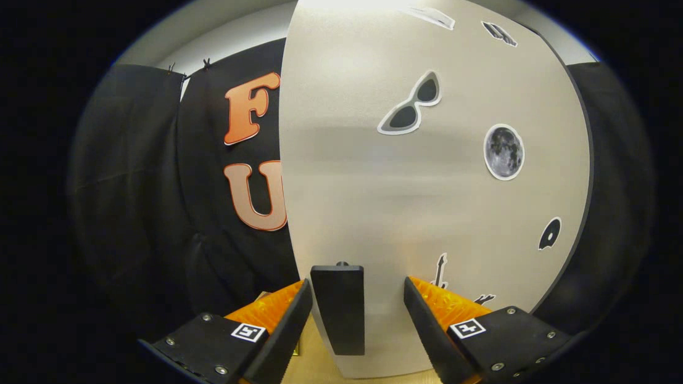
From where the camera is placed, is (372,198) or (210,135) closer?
(372,198)

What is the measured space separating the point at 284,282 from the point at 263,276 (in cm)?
9.9

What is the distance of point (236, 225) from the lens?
26.83 inches

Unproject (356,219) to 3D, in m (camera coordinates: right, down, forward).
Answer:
(0.009, 0.020, 0.130)

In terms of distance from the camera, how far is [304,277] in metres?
0.14

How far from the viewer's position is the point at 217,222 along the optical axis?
2.312 feet

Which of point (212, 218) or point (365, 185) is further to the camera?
point (212, 218)

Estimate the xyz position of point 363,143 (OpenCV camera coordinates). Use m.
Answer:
(0.013, -0.035, 0.121)

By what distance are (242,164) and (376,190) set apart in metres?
0.64

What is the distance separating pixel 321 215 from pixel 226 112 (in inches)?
30.15

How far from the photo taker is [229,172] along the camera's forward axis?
656 millimetres

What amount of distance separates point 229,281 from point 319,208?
0.92 meters

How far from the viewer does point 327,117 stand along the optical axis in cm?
11.9

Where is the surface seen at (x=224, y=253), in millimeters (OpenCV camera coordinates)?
(-504, 289, 720)

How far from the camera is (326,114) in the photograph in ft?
0.39

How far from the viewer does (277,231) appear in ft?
2.09

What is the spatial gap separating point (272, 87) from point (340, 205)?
0.66 metres

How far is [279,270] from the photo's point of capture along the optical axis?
663 millimetres

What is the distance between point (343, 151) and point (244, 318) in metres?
0.13

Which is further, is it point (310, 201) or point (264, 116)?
point (264, 116)

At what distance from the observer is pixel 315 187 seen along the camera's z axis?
0.416 ft
